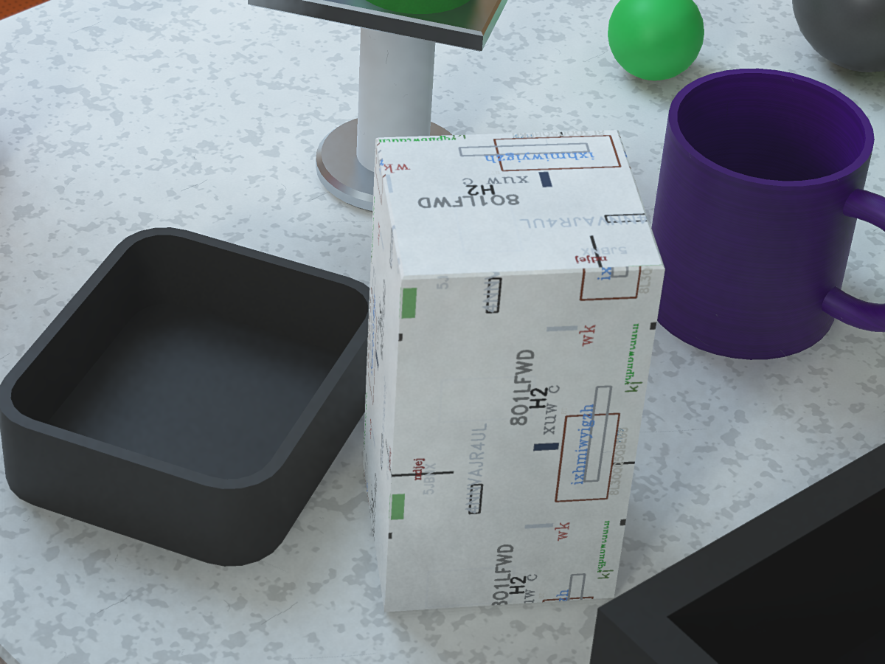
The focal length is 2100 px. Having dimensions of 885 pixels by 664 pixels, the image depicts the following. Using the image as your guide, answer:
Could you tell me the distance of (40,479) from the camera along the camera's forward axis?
66.0 centimetres

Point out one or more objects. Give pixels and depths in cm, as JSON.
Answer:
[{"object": "tray", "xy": [189, 395], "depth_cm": 70.9}, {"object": "ball", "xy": [656, 37], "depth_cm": 84.9}]

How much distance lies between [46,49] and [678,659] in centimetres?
45.1

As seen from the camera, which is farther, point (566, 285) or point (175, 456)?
point (175, 456)

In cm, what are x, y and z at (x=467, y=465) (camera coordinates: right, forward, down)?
(0.7, 60.6, 3.9)

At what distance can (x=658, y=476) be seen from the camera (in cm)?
69.5

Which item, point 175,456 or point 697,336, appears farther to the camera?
point 697,336

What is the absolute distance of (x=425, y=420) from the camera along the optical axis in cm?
59.2

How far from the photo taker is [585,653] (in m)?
0.635

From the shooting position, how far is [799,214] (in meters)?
0.702

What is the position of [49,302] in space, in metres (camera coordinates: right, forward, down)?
(-0.140, 0.747, -0.010)

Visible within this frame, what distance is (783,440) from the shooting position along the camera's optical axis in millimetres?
712

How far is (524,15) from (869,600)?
14.57 inches

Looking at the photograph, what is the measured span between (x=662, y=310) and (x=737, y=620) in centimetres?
19.6

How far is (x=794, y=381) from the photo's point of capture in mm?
735

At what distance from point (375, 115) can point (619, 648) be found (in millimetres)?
299

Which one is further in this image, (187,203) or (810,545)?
(187,203)

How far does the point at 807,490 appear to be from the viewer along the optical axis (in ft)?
1.922
